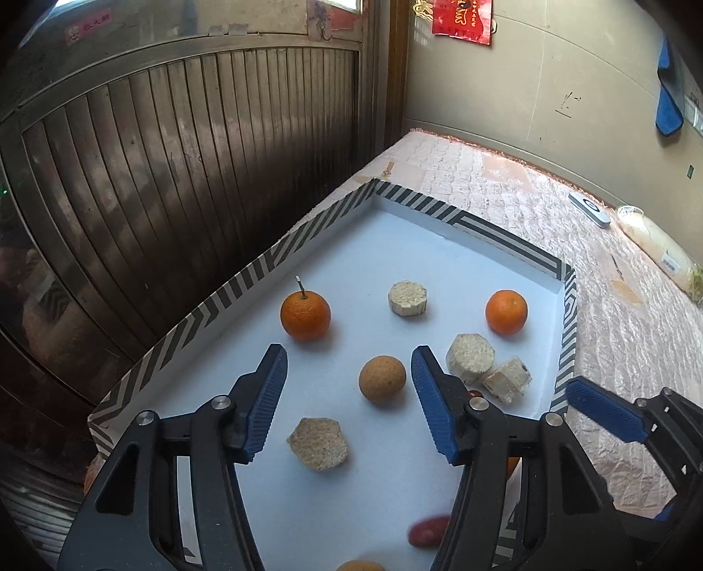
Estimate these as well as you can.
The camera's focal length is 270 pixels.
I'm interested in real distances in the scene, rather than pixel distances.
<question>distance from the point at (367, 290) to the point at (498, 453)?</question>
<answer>164 mm</answer>
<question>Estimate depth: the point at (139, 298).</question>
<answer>223 mm</answer>
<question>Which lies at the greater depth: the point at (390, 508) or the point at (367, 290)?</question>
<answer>the point at (367, 290)</answer>
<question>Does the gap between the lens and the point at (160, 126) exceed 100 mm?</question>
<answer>yes</answer>
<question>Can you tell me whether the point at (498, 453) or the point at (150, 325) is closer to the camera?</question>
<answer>the point at (498, 453)</answer>
